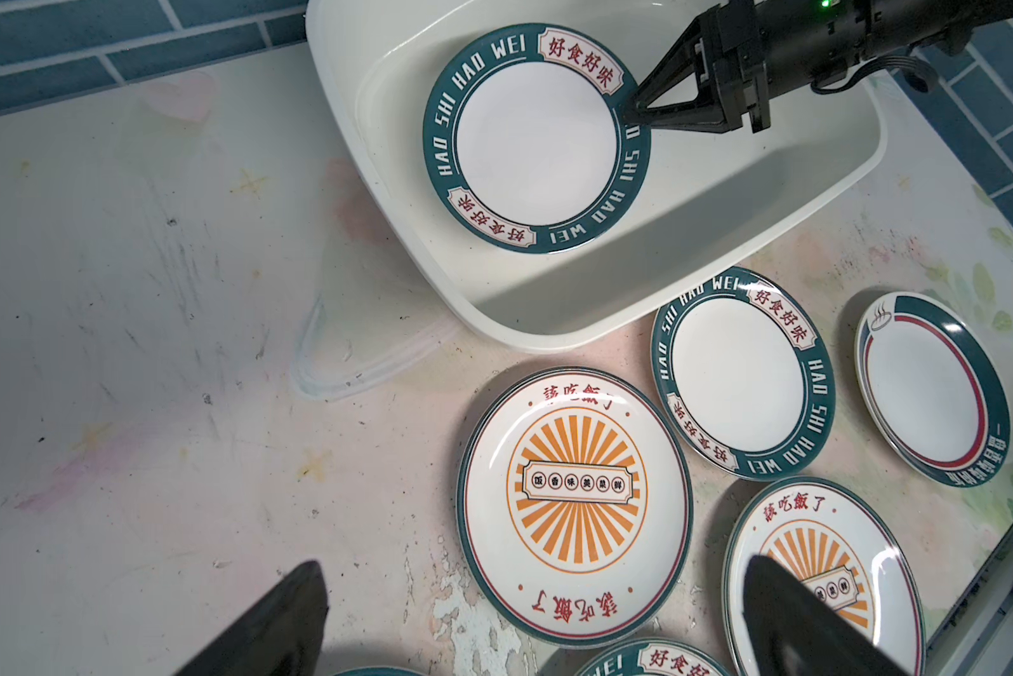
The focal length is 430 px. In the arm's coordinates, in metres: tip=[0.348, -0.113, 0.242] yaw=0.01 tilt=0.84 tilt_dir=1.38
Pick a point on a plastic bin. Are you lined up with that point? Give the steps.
Plastic bin: pixel (363, 19)
Where the gripper would land if lowered vertically: (467, 509)
Offset right in the picture ≈ -0.102 m
Offset up in the picture ≈ 0.337 m
Picture right, in the arm's axes = (cos(yaw), sin(yaw)) = (cos(0.01), sin(0.01)) = (1.000, 0.010)
Picture up, in the arm's axes = (-sin(yaw), cos(yaw)) = (-0.010, 1.000)
Move = offset right × picture right + offset up × picture up = -0.102 × (1.000, 0.010) + 0.337 × (-0.010, 1.000) = (-0.105, 0.336) m
Target = tip + move = (0.348, -0.113) + (-0.105, 0.336) = (0.243, 0.223) m
Distance to move = √((-0.105)² + 0.336²) = 0.352 m
Lined up (within 0.02 m)? 0.352 ≥ 0.02, so no
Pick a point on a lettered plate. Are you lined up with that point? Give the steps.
Lettered plate: pixel (535, 138)
Where the gripper would land if lowered vertically: (467, 509)
Offset right in the picture ≈ 0.040 m
Offset up in the picture ≈ 0.267 m
Picture right, in the arm's axes = (cos(yaw), sin(yaw)) = (cos(0.01), sin(0.01)) = (1.000, 0.010)
Picture up, in the arm's axes = (-sin(yaw), cos(yaw)) = (-0.010, 1.000)
Move = offset right × picture right + offset up × picture up = 0.040 × (1.000, 0.010) + 0.267 × (-0.010, 1.000) = (0.037, 0.267) m
Target = tip + move = (0.348, -0.113) + (0.037, 0.267) = (0.385, 0.154) m
Distance to move = √(0.037² + 0.267²) = 0.270 m
Lined up (within 0.02 m)? 0.270 ≥ 0.02, so no
